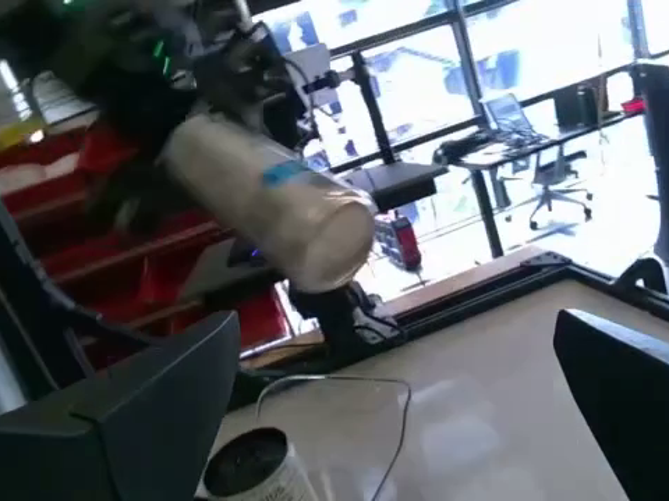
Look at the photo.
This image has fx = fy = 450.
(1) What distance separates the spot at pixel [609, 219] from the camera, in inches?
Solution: 117.8
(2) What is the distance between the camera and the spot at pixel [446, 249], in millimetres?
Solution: 3161
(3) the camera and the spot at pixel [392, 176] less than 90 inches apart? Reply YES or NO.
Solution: YES
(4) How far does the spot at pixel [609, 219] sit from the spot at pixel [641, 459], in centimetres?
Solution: 345.9
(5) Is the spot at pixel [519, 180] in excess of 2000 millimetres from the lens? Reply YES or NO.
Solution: YES
